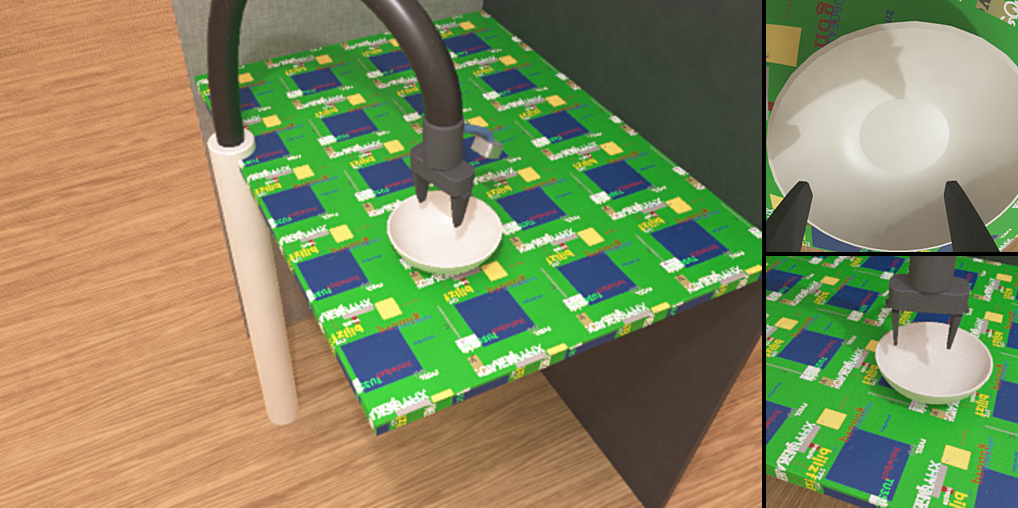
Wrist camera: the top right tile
Q: Is the bowl inside 0.03 m of the manipulator's finger tips? (Y/N)
A: N
